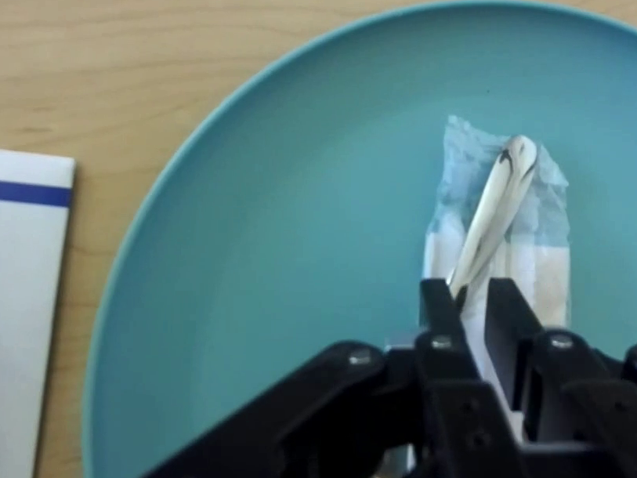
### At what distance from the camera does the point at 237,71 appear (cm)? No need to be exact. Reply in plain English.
The point at 237,71 sits about 20cm away.

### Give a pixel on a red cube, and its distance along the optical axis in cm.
I'd need a view that shows the red cube, and this one doesn't.

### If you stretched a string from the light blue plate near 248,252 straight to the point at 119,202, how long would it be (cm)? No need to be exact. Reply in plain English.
5cm or so.

